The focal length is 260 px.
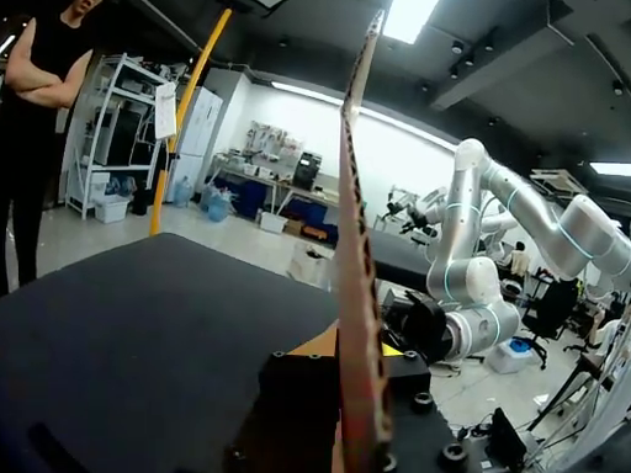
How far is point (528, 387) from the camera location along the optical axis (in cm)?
149.3

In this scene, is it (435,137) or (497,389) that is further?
(435,137)

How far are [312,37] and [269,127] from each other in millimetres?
1957

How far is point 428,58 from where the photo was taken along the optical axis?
2921 millimetres

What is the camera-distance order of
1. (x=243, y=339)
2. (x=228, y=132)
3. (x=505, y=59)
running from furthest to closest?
(x=228, y=132) > (x=505, y=59) > (x=243, y=339)

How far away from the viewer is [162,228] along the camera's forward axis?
278.1 cm

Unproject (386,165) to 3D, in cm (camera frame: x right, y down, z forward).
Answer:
(130.1, -132.9, 459.7)

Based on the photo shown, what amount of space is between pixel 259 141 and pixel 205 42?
2.317 meters

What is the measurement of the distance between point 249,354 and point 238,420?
14.5cm

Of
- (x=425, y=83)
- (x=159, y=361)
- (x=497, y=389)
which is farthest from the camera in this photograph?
(x=425, y=83)

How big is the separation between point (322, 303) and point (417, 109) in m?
4.594

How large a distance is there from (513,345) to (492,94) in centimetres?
367.6

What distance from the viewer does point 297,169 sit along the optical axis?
4508 millimetres

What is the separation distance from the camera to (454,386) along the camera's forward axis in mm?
1497

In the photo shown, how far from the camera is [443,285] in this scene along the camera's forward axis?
20.08 inches

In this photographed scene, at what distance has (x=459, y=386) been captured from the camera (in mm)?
1505

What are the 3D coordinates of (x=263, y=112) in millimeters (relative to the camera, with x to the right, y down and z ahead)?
(-1112, -2483, 4777)

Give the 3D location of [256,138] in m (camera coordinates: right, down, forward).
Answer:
(-1.198, -1.930, 4.836)

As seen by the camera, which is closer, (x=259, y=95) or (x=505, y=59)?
(x=505, y=59)

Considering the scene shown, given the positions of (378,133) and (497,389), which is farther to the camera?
(378,133)

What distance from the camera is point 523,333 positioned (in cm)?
272.9

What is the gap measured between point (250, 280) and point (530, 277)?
18.958 feet

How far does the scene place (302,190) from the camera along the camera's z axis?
4485 millimetres
